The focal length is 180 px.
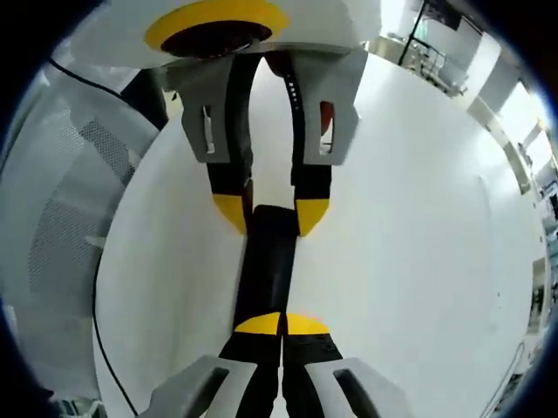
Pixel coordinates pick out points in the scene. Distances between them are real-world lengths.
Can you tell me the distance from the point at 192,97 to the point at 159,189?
0.141 metres

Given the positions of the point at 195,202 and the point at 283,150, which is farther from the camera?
the point at 283,150

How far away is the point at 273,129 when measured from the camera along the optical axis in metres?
0.197

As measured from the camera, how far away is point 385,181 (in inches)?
6.94

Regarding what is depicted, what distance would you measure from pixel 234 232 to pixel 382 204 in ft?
0.480

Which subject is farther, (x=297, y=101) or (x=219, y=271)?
(x=219, y=271)

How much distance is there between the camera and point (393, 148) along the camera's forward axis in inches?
7.64

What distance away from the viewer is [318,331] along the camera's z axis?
76mm

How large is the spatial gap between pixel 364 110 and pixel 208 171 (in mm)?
248

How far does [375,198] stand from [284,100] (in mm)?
180

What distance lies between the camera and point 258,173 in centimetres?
17.6

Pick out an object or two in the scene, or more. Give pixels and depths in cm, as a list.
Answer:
- remote (268, 261): 13.3 cm

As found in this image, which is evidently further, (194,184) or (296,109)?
(194,184)

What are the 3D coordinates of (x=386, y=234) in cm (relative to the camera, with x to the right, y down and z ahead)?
(10.3, 1.2, 15.7)

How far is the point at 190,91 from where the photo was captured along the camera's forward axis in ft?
0.208

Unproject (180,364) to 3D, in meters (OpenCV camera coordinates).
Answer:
(-0.094, 0.133, 0.114)

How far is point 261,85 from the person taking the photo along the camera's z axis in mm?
234

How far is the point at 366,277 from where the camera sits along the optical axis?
0.144 m
